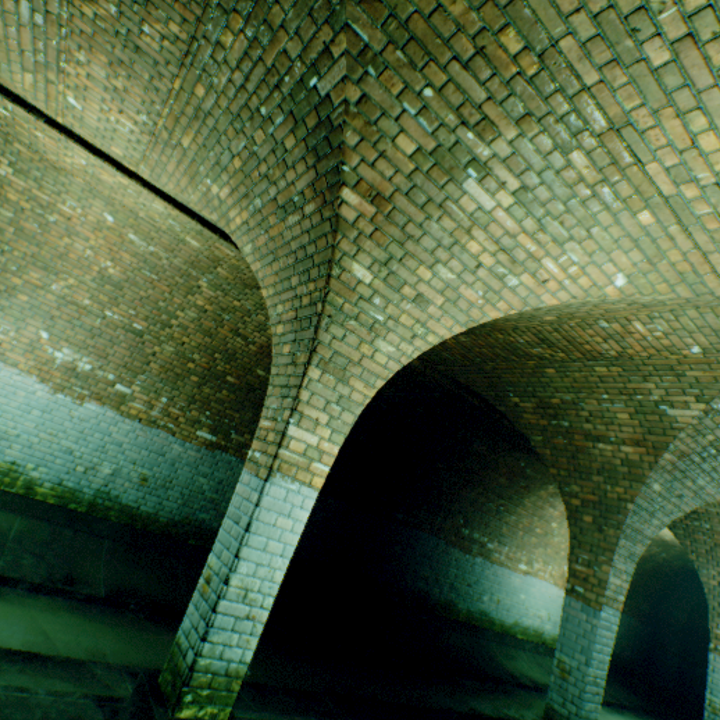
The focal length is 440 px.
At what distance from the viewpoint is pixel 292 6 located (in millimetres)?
2468

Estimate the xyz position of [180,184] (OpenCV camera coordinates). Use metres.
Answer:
(-1.93, -1.88, 4.58)

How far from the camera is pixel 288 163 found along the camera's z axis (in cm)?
325

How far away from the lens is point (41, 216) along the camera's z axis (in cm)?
583

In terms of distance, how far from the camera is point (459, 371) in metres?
7.11

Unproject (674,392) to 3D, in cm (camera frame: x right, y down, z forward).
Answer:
(336, 34, 507)

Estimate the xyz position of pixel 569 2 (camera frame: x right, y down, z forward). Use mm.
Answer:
(934, -1622, 2080)

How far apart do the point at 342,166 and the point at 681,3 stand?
1.73 m

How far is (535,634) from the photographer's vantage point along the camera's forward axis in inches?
523

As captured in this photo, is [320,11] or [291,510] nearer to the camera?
[320,11]

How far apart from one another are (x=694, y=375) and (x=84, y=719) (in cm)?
596

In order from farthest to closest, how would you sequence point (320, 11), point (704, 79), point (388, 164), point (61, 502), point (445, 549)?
point (445, 549) > point (61, 502) > point (388, 164) > point (320, 11) > point (704, 79)

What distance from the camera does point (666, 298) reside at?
12.5ft

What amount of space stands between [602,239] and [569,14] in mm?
1640

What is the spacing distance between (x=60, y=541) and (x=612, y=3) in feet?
26.4

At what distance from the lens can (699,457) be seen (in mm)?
5688

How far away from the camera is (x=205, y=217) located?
5316mm

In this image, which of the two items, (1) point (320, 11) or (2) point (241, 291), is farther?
(2) point (241, 291)

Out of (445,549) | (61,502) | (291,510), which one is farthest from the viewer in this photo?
(445,549)

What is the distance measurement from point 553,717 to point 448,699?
2575mm

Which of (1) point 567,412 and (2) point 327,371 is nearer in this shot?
(2) point 327,371

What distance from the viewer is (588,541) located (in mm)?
6215

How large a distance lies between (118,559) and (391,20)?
749 centimetres
